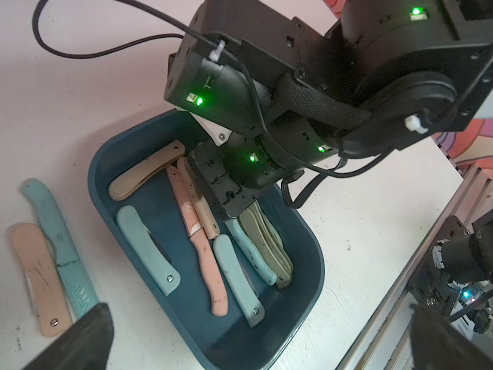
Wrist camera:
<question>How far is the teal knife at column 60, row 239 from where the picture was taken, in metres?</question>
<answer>0.275</answer>
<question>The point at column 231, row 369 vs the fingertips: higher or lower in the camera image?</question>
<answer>lower</answer>
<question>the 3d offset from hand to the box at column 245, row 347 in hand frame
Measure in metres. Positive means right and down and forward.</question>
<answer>-0.011, 0.201, 0.115</answer>
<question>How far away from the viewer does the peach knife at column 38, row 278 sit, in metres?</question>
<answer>0.258</answer>
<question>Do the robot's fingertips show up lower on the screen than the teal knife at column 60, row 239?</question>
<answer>yes</answer>
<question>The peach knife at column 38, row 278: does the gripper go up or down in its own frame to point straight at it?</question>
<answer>down</answer>
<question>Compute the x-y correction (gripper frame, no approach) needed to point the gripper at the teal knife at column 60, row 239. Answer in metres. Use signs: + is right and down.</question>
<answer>-0.181, 0.104</answer>
